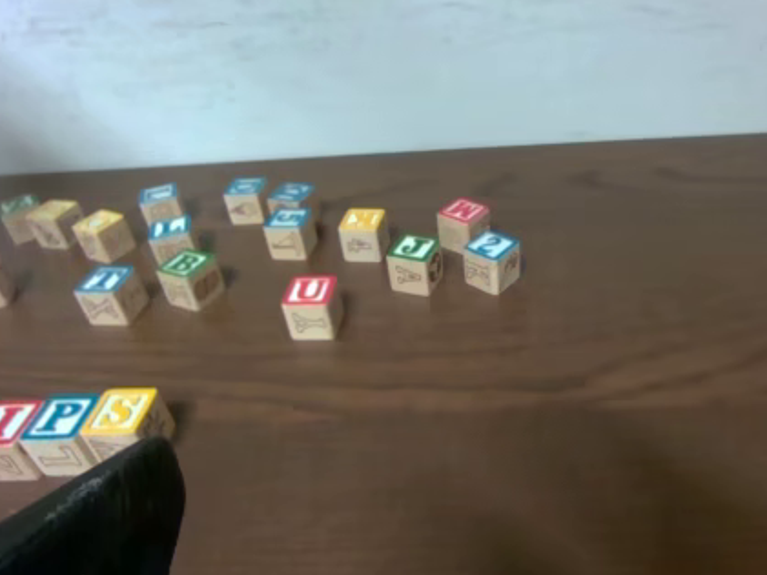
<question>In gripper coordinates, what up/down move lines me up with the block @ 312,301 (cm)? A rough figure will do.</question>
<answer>Down 11 centimeters.</answer>
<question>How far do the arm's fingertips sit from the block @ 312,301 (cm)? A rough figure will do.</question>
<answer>Approx. 30 centimeters.</answer>
